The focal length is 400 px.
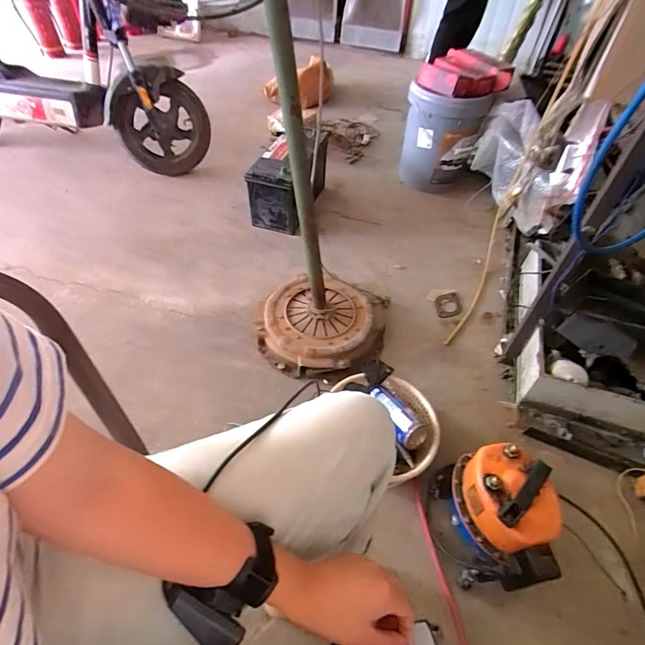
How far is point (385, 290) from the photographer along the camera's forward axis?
50.15 inches

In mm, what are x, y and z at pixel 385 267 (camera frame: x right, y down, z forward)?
(212, -185, 1336)

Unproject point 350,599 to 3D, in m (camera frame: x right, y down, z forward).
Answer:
(0.025, 0.251, 0.357)

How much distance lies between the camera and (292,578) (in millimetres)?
364

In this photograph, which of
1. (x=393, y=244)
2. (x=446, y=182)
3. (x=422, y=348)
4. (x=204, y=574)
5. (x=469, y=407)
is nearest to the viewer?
(x=204, y=574)

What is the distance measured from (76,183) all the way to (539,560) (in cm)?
184.0

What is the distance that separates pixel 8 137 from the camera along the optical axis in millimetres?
1763

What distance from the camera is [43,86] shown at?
1521 mm

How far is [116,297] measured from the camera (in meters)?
1.183

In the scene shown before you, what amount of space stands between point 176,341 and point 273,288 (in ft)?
1.051

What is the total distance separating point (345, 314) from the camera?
3.615 ft

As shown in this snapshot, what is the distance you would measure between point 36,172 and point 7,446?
1.822 meters

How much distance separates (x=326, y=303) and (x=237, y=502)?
75.6 cm

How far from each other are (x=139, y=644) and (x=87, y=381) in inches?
9.50

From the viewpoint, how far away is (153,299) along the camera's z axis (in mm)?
1178

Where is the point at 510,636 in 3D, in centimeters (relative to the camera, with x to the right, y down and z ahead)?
(33.3, 55.4, 69.9)

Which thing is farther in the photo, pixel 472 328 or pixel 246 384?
pixel 472 328

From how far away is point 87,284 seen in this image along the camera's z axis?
121.0 cm

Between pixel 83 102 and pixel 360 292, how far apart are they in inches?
54.95

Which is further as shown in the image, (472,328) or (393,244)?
(393,244)

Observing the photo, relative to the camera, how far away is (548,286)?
89.8 cm

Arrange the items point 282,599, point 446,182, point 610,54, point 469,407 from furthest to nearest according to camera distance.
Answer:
1. point 446,182
2. point 469,407
3. point 610,54
4. point 282,599

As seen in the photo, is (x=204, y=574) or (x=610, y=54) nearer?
(x=204, y=574)
